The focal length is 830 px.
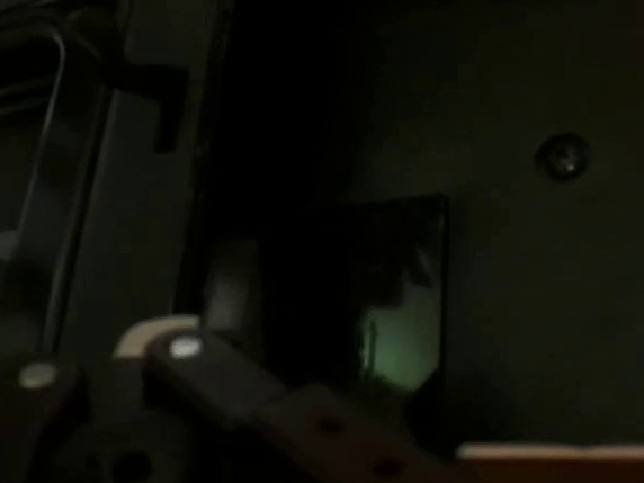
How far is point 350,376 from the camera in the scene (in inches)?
7.14

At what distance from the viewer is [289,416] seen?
0.308ft

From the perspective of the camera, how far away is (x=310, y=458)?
8.7cm

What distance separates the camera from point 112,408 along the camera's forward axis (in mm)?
113

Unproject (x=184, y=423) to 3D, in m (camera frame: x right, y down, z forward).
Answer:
(-0.018, 0.024, 0.112)

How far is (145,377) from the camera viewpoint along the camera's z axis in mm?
113

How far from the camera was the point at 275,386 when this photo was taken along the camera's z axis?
103 millimetres

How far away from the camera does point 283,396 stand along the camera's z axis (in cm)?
9.9

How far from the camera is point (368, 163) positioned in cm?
20.4

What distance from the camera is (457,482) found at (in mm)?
82
